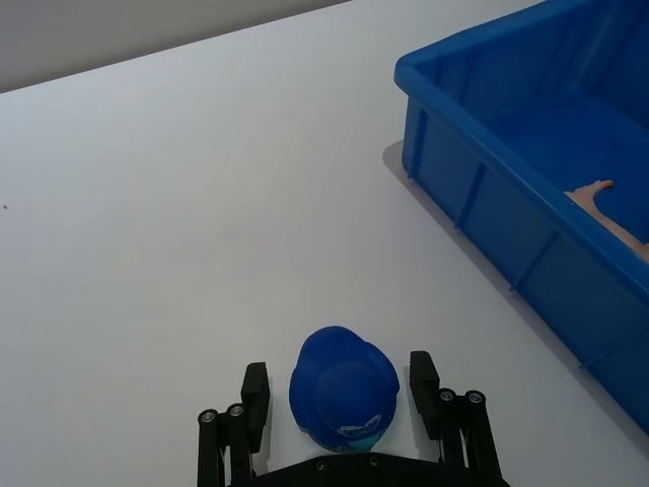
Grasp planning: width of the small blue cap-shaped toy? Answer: 0.046 m
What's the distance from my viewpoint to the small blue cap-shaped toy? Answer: 0.150 m
